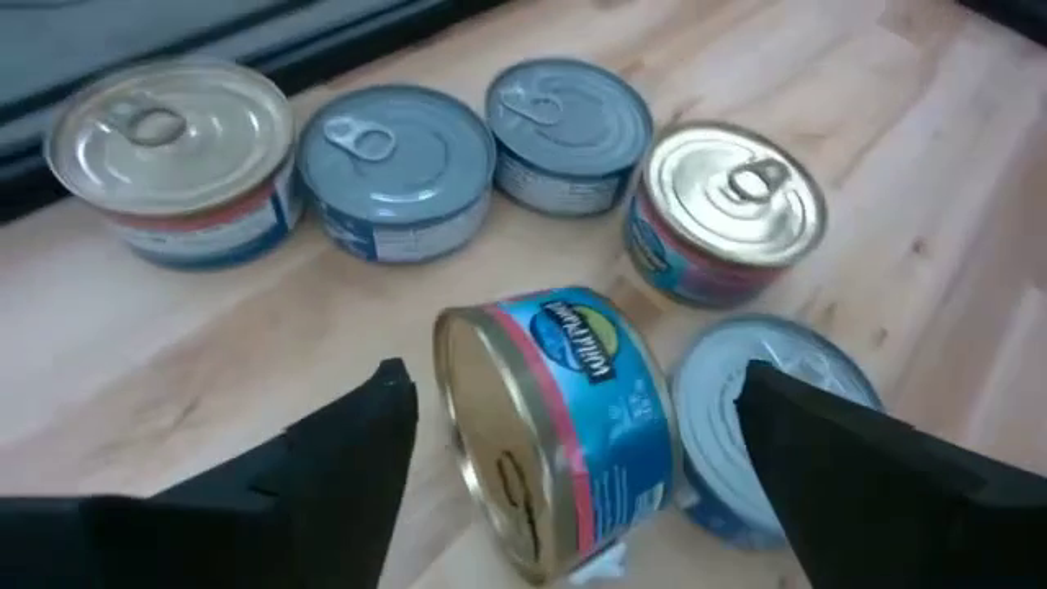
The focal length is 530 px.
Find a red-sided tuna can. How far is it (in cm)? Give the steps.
Location: (725, 221)
Edges: (644, 179), (800, 257)
Apparent size = sqrt((800 - 644)^2 + (257 - 179)^2) = 174 px
True size ≈ 7.5 cm
Distance = focal length * true size / apparent size = 530 * 7.5 / 174 = 22.8 cm
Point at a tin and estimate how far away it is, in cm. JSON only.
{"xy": [568, 116], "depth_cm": 26.9}
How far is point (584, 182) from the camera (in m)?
0.249
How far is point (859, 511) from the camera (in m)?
0.072
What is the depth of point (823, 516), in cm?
8.0
